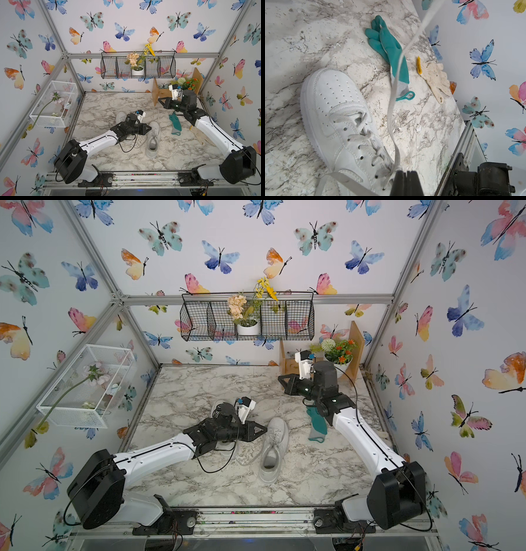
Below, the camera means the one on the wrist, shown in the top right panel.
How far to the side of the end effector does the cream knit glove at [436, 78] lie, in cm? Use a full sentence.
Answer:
Measured left/right from the fingertips, the cream knit glove at [436, 78] sits 12.0 cm to the right.
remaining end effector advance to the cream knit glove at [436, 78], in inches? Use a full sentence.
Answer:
Along the tool axis, the cream knit glove at [436, 78] sits beyond the tool tip by 16.7 in.
